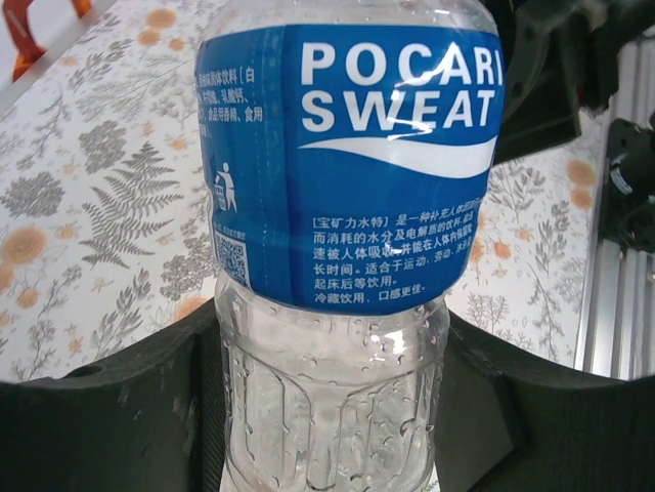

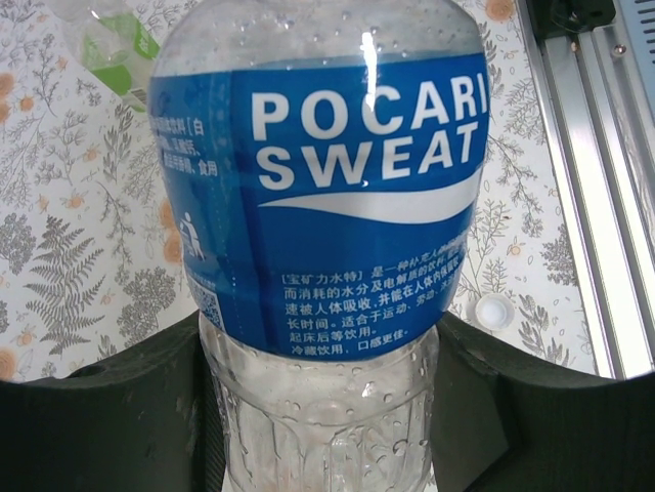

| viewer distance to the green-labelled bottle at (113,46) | 0.35 m |
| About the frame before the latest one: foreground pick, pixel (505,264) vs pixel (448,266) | Pixel (448,266) |
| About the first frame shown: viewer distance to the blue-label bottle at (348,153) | 0.06 m |
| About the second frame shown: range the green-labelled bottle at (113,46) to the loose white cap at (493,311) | 0.41 m |
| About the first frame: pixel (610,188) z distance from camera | 0.50 m |
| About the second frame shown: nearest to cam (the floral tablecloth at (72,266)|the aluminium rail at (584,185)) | The aluminium rail |
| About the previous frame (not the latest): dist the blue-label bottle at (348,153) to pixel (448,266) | 0.03 m |
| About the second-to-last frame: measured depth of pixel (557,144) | 0.26 m |
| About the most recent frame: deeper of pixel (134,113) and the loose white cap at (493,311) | Pixel (134,113) |
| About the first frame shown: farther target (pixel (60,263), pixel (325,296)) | Pixel (60,263) |
